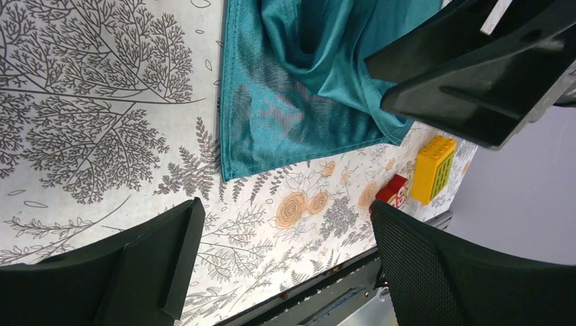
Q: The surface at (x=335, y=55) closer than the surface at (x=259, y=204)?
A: yes
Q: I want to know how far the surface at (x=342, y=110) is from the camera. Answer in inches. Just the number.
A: 10.9
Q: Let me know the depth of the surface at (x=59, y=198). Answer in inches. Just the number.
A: 5.7
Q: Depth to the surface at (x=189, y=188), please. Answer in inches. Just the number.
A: 7.7
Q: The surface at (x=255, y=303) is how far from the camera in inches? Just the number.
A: 12.1
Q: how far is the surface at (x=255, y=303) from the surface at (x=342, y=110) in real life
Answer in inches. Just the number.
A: 8.6
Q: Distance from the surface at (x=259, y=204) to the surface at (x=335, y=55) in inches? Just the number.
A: 5.3
